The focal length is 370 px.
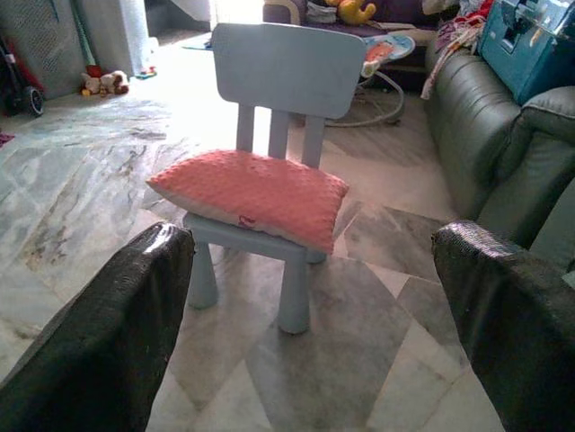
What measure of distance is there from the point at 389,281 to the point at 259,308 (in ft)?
1.30

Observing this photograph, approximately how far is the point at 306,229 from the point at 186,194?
27.3cm

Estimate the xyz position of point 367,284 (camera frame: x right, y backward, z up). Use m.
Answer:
(0.229, -1.079, -0.212)

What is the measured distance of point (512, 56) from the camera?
3.677 ft

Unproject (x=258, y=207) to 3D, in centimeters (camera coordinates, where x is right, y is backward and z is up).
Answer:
(-6.3, -76.2, 1.0)

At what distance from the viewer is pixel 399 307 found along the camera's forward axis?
102.1 cm

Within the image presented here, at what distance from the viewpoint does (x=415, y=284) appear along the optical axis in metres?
1.09

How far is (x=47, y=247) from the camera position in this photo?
1121 millimetres

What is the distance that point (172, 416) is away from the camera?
76.9cm

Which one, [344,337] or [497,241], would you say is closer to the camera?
[497,241]

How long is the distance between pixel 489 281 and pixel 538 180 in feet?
3.18

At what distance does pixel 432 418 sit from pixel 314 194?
21.45 inches

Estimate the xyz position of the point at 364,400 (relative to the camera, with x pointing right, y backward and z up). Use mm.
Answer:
(168, -816, -416)

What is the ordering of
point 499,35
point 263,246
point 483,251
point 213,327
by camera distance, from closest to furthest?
point 483,251 → point 263,246 → point 213,327 → point 499,35

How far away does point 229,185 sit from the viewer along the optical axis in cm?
80.5

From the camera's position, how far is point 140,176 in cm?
144.9

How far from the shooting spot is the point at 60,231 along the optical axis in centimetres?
118.2

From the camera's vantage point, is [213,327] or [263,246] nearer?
[263,246]

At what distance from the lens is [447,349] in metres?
0.93

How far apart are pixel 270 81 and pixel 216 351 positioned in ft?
2.16

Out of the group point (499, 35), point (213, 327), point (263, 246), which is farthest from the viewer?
point (499, 35)

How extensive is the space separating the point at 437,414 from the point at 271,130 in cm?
75.8

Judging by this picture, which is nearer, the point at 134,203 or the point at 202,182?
the point at 202,182
